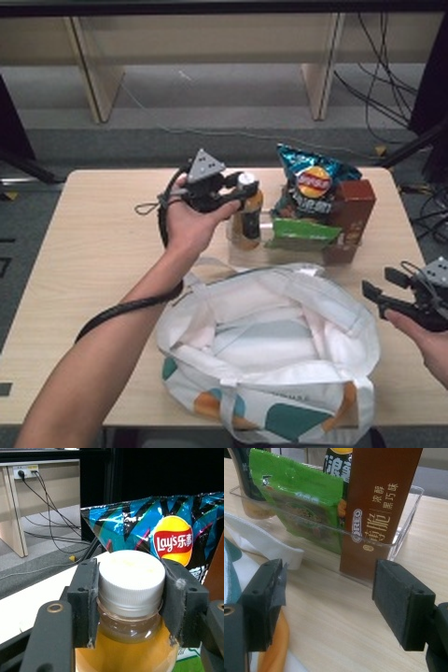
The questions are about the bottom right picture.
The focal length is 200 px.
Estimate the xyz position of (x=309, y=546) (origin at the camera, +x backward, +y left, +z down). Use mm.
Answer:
(-304, 41, -20)

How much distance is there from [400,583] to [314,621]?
0.174m

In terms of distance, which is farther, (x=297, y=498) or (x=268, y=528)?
(x=268, y=528)

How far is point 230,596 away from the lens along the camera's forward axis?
0.084 m

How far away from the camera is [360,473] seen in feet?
0.602

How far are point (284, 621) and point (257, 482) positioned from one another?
0.522 ft

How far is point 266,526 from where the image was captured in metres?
0.314

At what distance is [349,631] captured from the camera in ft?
0.756

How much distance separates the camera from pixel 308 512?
22.6 centimetres

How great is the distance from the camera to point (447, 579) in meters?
0.296

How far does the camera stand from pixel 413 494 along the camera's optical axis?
1.080 ft

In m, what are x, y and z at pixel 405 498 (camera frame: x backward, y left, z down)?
(-0.186, -0.060, -0.054)

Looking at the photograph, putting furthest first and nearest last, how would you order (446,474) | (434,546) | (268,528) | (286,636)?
(446,474) > (434,546) > (268,528) > (286,636)

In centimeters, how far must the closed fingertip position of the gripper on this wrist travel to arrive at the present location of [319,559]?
19.0

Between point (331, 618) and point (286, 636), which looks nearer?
point (286, 636)

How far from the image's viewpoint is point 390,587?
0.294 feet

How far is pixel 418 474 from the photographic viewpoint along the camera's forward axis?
2.193 meters

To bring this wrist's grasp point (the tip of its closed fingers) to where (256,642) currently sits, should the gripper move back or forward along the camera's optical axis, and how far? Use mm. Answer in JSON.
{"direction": "back", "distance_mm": 42}

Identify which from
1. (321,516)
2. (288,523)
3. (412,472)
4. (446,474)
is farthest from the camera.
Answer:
(446,474)

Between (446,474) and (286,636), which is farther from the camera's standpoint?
(446,474)

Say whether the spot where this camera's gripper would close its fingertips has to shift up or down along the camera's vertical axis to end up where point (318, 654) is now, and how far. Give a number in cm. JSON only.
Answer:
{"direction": "down", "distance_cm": 9.0}

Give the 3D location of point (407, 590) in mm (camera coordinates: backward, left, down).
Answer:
(-77, -26, 11)

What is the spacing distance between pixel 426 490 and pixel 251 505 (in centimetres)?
198.8

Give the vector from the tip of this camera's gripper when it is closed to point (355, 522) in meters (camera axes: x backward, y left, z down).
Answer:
(-0.105, -0.026, -0.049)

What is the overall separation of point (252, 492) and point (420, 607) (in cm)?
26.6

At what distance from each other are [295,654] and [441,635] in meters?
0.175

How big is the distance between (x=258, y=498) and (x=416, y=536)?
265 mm
